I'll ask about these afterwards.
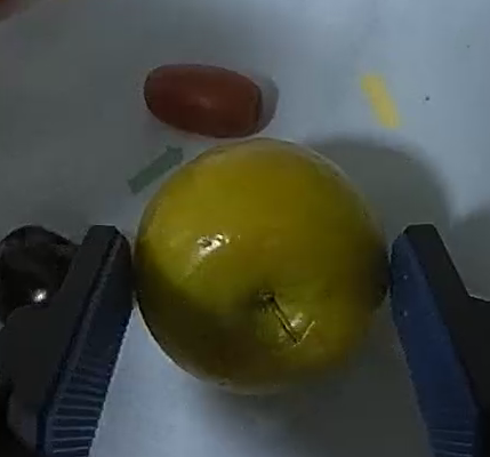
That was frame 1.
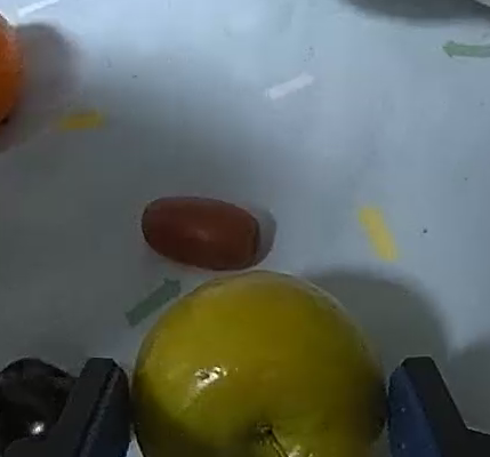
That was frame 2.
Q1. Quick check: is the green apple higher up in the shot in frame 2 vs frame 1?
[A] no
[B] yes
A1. A

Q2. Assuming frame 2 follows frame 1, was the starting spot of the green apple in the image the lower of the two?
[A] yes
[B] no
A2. B

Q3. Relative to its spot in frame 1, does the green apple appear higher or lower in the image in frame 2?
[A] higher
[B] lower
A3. B

